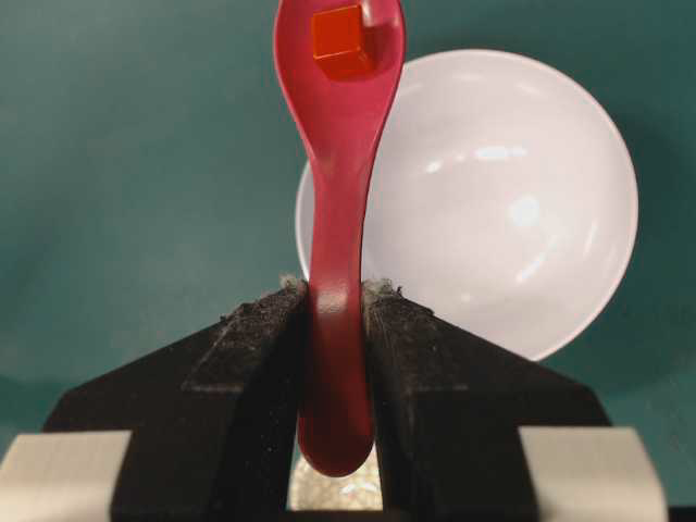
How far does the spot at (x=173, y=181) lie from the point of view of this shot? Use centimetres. roughly 45.1 cm
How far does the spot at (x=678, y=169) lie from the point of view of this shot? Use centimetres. roughly 36.0 cm
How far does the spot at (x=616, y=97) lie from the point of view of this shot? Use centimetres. roughly 37.7 cm
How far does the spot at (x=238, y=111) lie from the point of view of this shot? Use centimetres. roughly 44.8 cm
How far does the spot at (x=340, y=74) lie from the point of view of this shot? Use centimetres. roughly 17.4 cm
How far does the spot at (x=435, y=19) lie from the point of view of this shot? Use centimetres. roughly 41.9 cm
